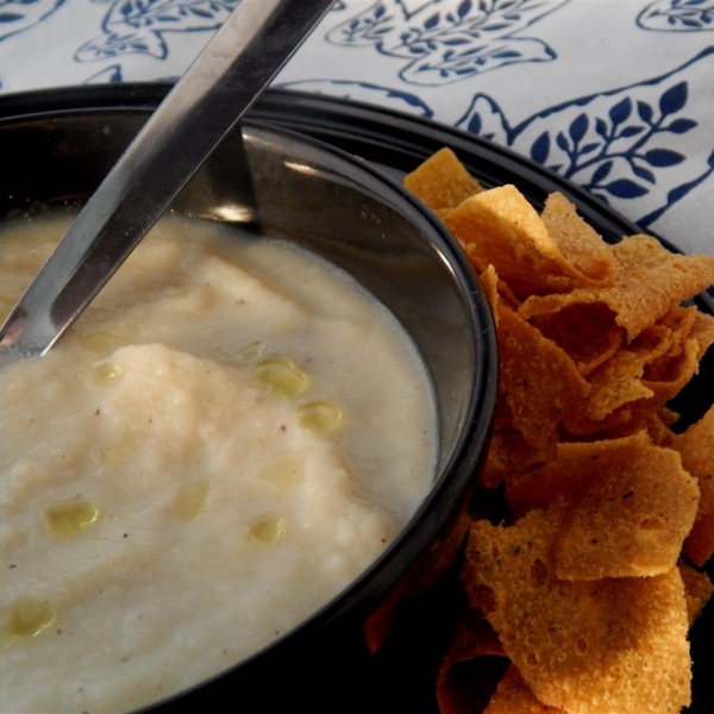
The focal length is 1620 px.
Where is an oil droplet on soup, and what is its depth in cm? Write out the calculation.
Position in the image: (69, 515)
Endpoints: (45, 520), (98, 511)
Size in the image = sqrt((98 - 45)^2 + (520 - 511)^2) = 54 px
Actual size: about 1.2 cm
Distance from the camera = focal length * actual size / size in the image = 1620 * 1.2 / 54 = 36.0 cm
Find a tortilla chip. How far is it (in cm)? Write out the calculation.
Position in the image: (536, 380)
Endpoints: (511, 309), (553, 443)
Size in the image = sqrt((553 - 511)^2 + (443 - 309)^2) = 140 px
Actual size: about 3.4 cm
Distance from the camera = focal length * actual size / size in the image = 1620 * 3.4 / 140 = 39.3 cm
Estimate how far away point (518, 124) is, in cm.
52.3
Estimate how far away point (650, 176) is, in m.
0.50
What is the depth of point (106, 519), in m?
0.35
